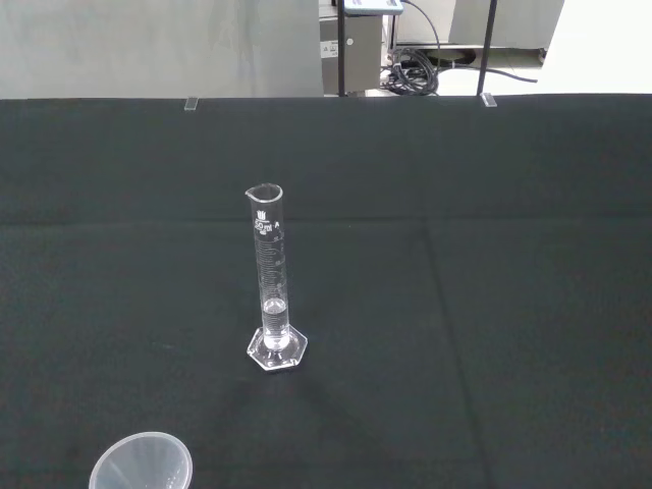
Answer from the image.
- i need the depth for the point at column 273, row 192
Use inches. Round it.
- 20 inches
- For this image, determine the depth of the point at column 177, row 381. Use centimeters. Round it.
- 61 centimeters
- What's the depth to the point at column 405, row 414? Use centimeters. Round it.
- 58 centimeters
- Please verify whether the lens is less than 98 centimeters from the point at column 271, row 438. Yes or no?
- yes
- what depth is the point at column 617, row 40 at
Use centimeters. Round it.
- 163 centimeters
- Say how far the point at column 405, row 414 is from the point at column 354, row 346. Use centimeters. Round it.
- 9 centimeters
